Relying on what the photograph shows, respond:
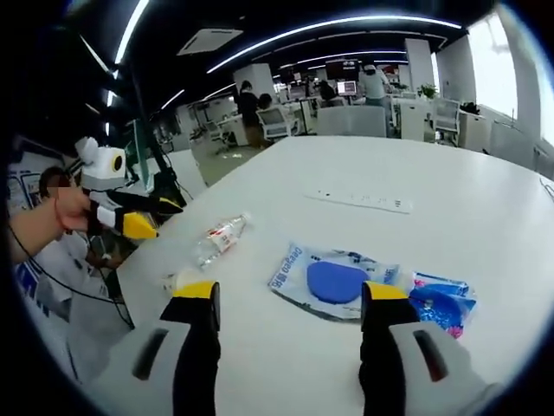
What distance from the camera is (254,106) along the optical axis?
307.7 cm

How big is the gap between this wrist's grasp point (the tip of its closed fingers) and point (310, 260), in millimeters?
210

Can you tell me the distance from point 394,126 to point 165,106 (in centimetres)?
552.5

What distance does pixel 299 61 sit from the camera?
4.24m

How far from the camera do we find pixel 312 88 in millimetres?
2951

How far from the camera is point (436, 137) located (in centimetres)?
212.3

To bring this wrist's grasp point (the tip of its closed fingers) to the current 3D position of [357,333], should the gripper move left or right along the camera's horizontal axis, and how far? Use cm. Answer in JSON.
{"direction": "right", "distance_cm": 9.2}

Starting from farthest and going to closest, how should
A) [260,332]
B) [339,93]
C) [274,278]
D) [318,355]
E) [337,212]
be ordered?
[339,93] → [337,212] → [274,278] → [260,332] → [318,355]

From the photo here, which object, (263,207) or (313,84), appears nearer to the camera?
(263,207)

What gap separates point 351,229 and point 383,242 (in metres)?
0.08

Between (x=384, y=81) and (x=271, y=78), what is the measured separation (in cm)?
372.9

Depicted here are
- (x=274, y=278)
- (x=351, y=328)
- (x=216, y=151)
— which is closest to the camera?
(x=351, y=328)

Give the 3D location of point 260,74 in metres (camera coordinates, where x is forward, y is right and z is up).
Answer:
(4.321, -0.779, 3.717)

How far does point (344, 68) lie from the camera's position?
2442 millimetres

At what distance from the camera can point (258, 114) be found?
2.59 metres

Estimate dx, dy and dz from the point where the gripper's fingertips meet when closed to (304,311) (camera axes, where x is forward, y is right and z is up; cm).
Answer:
(12.5, 1.6, -11.9)

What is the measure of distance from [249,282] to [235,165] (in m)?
3.09

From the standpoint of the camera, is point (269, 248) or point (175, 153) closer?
point (269, 248)

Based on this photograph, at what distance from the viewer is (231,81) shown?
4371 mm

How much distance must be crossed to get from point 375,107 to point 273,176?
0.76 m

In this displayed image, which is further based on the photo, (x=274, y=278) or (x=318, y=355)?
(x=274, y=278)

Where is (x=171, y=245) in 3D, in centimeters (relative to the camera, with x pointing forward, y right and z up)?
(46.0, -34.7, -13.2)

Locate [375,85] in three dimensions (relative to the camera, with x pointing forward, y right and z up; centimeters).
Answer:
(191.4, 121.3, 160.2)

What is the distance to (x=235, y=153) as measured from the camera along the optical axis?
152.02 inches

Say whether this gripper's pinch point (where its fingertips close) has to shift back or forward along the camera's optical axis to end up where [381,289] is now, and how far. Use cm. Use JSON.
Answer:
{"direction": "back", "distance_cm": 4.2}

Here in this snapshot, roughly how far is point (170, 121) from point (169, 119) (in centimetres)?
8.8

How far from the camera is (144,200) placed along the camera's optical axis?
0.24 meters
